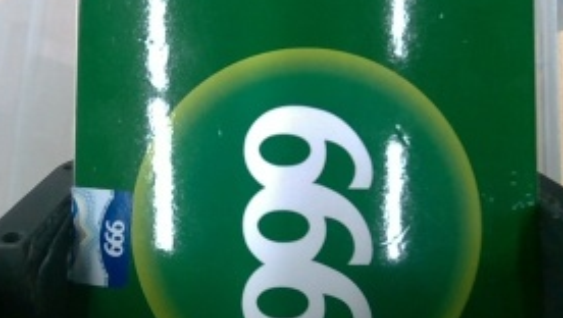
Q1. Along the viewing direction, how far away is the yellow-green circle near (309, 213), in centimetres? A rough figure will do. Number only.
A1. 7

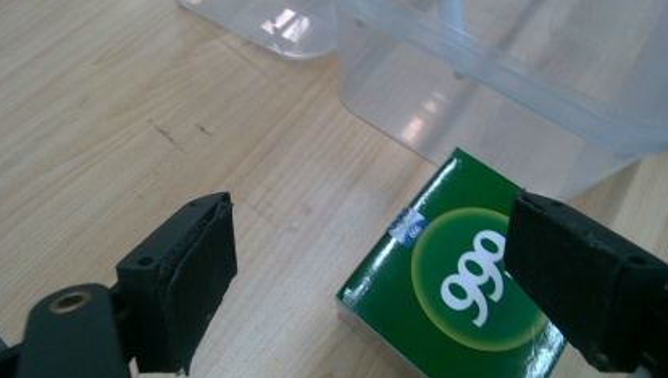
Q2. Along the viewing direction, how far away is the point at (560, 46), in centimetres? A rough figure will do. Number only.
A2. 29

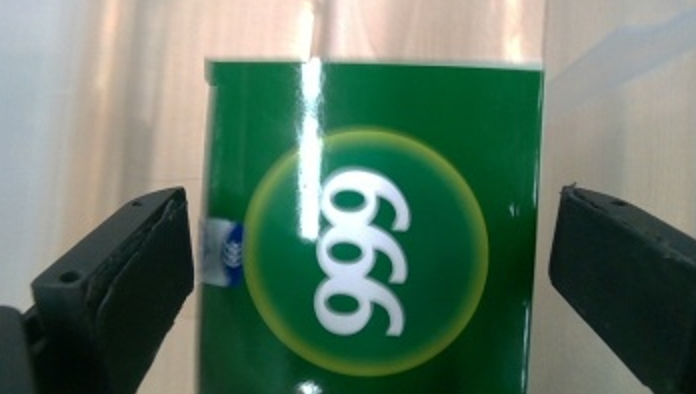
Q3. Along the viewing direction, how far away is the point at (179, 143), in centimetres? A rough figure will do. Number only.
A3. 19

